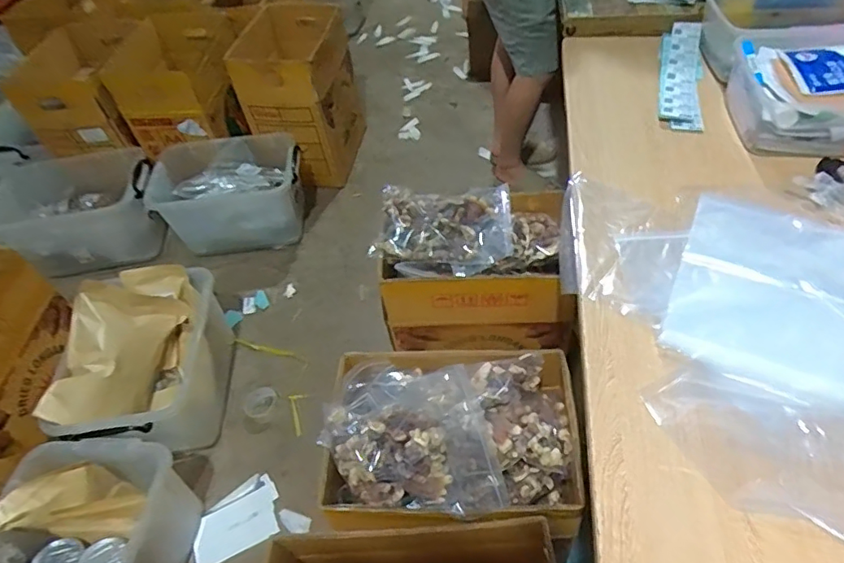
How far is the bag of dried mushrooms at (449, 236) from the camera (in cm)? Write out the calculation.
Edge pixels: (370, 247), (513, 247)
Physical span ≈ 32.6 cm
Span in the image = 513 - 370 = 143 px
Focal length ≈ 540 px
Distance from the camera = focal length × physical span / span in the image = 540 × 32.6 / 143 = 123.1 cm
